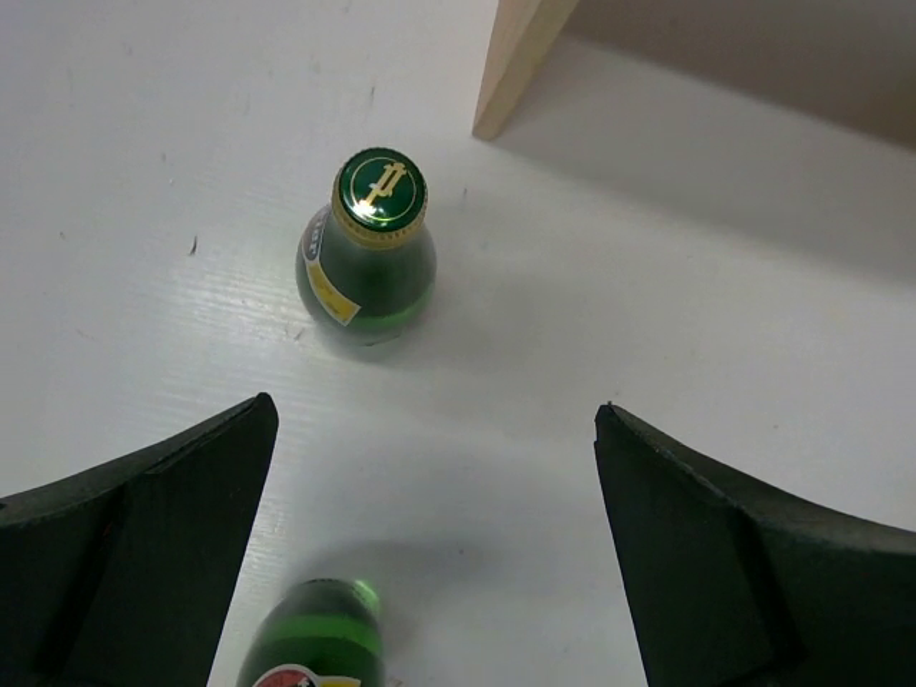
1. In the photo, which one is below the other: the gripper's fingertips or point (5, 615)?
point (5, 615)
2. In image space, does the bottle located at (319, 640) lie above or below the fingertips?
below
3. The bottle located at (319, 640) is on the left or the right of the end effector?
left
